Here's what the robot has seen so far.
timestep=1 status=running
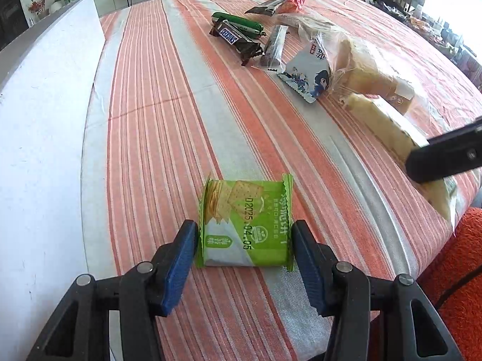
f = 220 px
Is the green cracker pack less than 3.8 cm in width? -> Nope
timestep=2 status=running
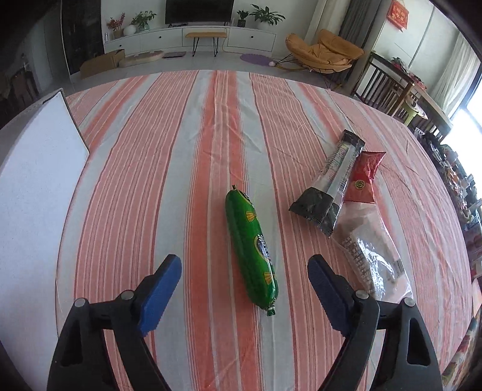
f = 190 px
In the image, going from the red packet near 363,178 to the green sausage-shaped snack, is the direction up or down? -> Down
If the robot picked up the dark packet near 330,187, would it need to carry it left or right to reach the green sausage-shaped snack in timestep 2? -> Left
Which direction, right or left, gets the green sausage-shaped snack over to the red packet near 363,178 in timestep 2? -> Right
